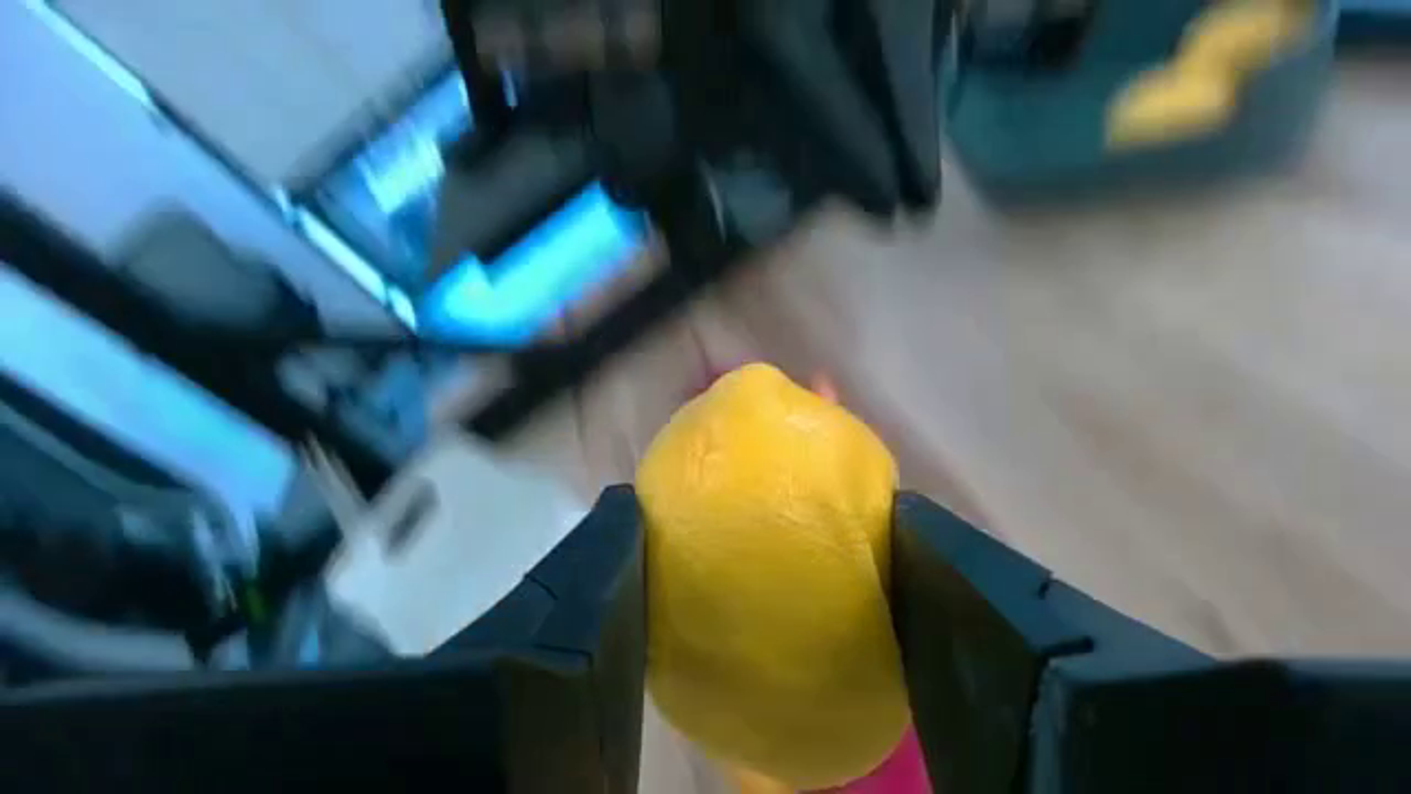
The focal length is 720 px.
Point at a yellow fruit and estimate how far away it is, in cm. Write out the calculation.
Location: (1173, 106)
Endpoints: (1110, 108), (1235, 108)
Apparent span = 1235 − 1110 = 125 px
Actual span ≈ 6.2 cm
Depth = focal length × actual span / apparent span = 720 × 6.2 / 125 = 35.7 cm
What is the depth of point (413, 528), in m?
0.514
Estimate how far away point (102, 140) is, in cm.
259.8
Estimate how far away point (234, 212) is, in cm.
284.7
